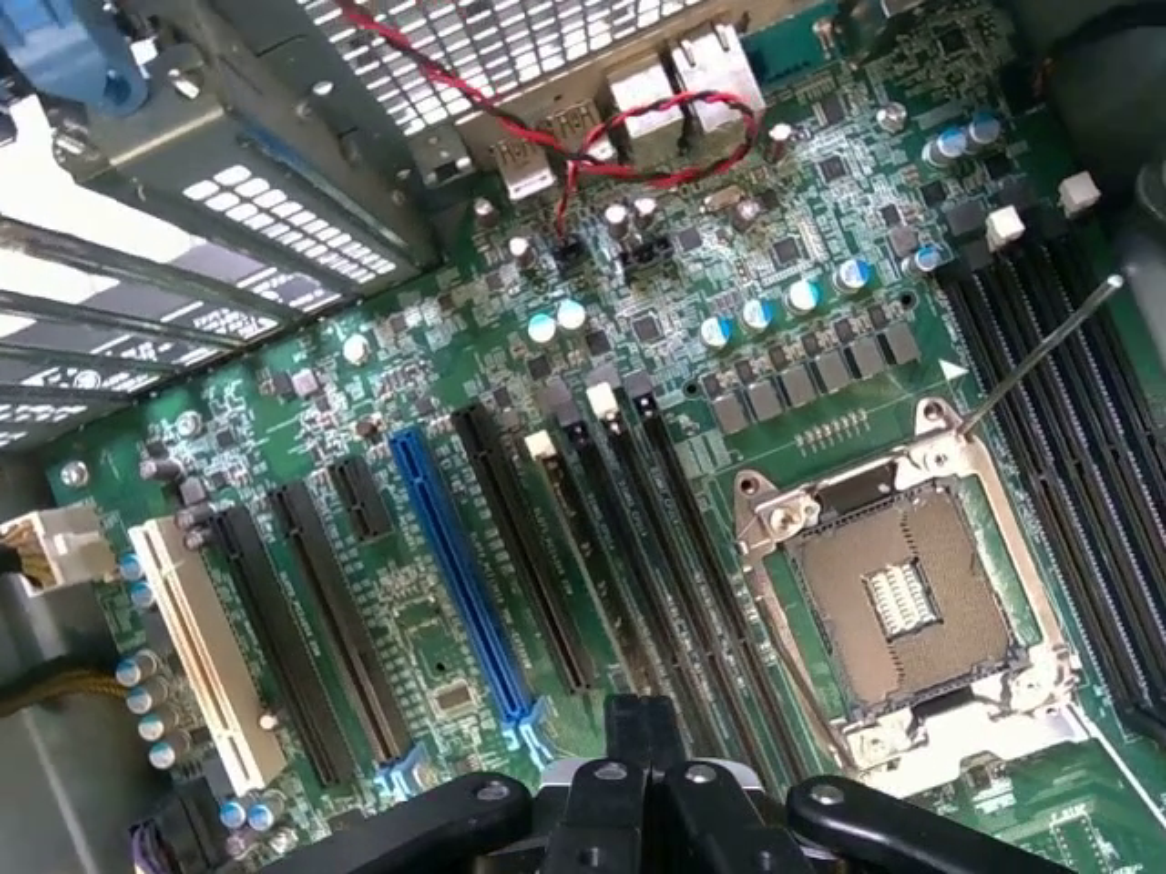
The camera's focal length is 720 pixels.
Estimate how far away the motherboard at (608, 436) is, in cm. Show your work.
Actual size ≈ 32.2 cm
Edges: (70, 436), (1145, 436)
Size in pixels = 1145 - 70 = 1075 px
Distance = focal length * actual size / size in pixels = 720 * 32.2 / 1075 = 21.6 cm
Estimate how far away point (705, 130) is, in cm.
18.0
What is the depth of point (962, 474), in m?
0.205
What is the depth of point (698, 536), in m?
0.207
